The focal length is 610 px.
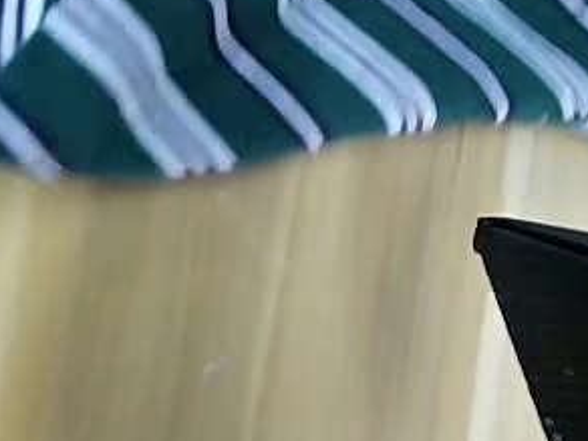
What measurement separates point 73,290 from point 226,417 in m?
0.046

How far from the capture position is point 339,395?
15.3 cm

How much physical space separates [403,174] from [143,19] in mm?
76

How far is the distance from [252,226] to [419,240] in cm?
4.9

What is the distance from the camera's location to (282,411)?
144 mm

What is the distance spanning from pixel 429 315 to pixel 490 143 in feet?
0.159

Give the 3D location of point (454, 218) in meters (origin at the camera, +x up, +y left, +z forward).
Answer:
(0.001, -0.041, 0.166)

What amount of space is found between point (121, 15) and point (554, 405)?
0.090 meters

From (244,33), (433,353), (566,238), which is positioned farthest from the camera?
(433,353)

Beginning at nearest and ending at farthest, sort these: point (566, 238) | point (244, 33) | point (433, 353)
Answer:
point (566, 238) < point (244, 33) < point (433, 353)

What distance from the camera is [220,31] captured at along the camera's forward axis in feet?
0.387

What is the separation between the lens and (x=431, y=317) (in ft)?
0.543

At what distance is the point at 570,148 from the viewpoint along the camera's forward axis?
187 millimetres

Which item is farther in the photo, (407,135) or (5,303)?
(407,135)

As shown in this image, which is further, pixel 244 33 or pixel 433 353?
pixel 433 353

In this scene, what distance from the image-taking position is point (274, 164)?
0.133 metres

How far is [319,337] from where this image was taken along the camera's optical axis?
148mm

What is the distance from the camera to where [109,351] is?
120 millimetres

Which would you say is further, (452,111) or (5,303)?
(452,111)

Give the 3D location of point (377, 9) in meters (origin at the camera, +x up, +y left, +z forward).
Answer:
(0.048, -0.019, 0.138)

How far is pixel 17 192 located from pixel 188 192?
0.110 ft

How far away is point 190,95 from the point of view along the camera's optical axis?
4.58 inches

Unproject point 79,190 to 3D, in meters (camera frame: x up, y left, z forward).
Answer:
(0.006, 0.040, 0.111)
